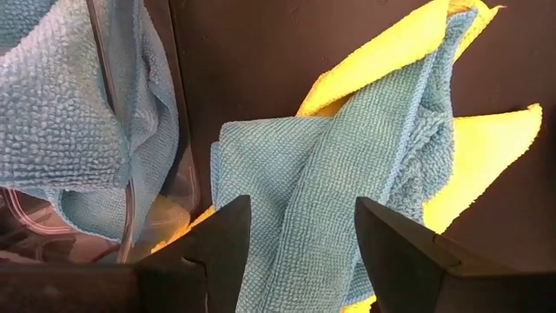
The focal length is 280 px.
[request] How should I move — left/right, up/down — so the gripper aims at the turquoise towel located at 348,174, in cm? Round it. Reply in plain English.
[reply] 2 cm to the right and 0 cm up should do it.
